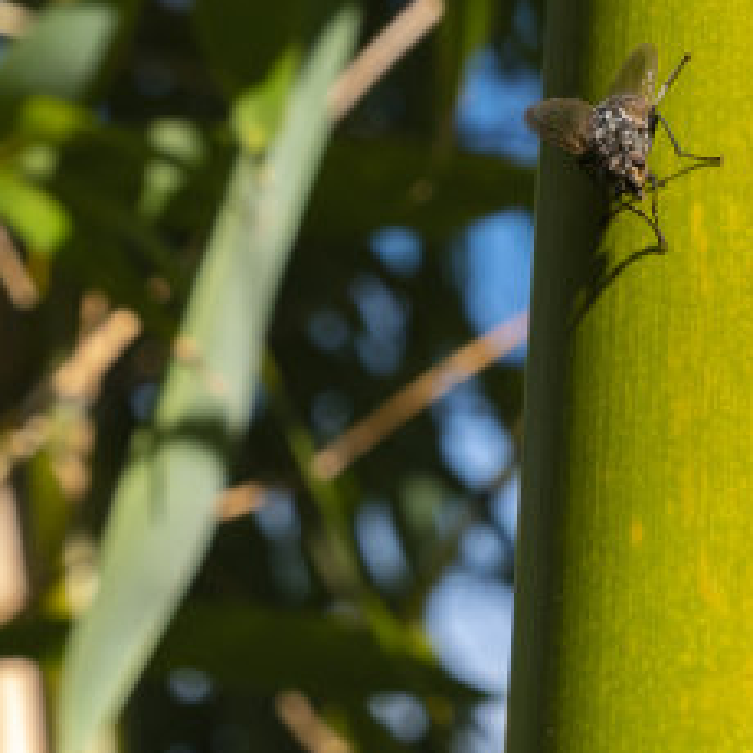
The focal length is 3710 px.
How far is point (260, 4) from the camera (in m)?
0.451
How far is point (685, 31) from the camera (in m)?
0.248
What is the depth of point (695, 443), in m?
0.240
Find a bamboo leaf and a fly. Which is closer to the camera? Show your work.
Bamboo leaf: pixel (211, 365), depth ≈ 42.5 cm
Fly: pixel (620, 135), depth ≈ 24.3 cm
Comparison: 24.3 < 42.5
Closer: fly
